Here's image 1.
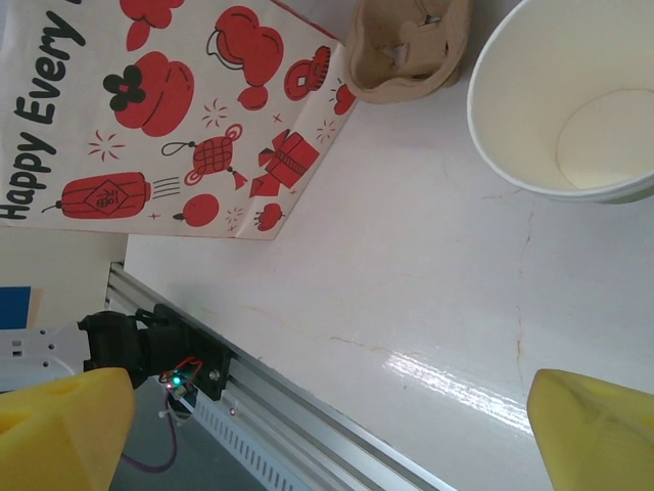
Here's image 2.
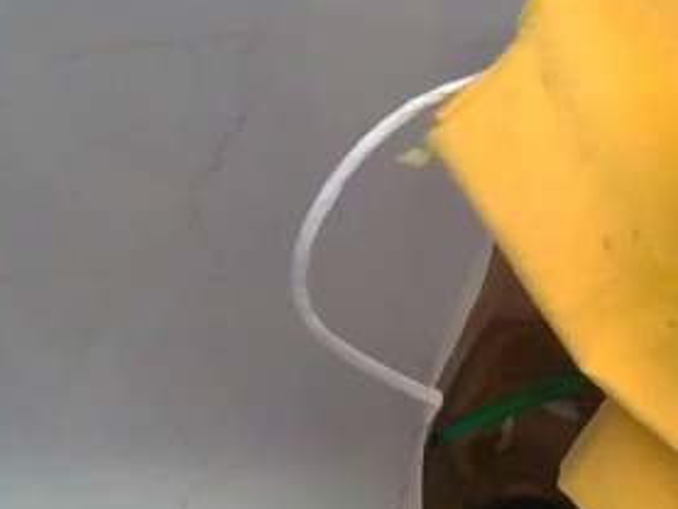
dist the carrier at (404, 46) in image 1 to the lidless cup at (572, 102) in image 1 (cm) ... 15.9
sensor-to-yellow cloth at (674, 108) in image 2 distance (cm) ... 20.3
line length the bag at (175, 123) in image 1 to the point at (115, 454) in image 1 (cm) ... 24.3
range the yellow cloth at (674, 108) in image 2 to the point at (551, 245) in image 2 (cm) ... 4.2
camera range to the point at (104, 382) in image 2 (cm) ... 52.6
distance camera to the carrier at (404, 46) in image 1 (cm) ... 33.9
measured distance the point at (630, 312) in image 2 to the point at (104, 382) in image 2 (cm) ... 38.3
